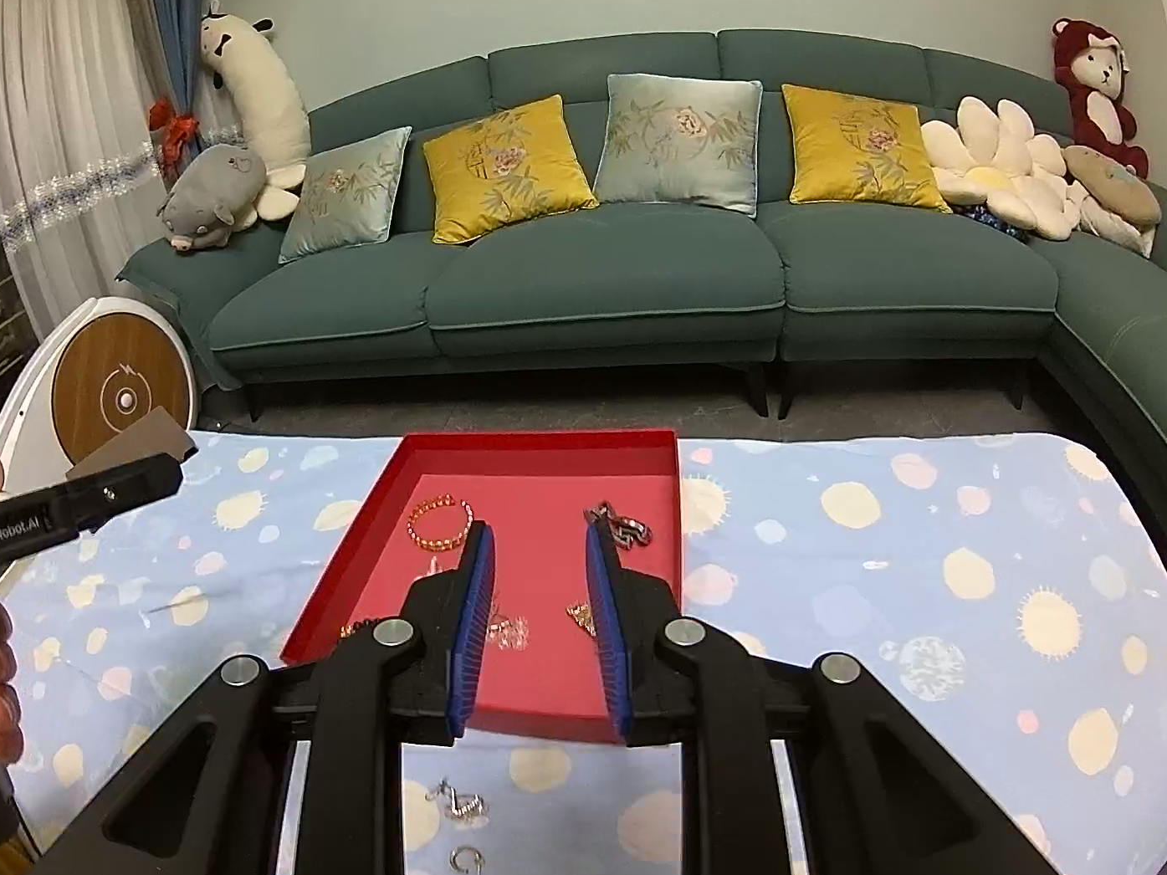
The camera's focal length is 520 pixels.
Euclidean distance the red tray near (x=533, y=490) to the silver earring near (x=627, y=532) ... 4.0 inches
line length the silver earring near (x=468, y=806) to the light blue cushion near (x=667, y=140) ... 50.8 inches
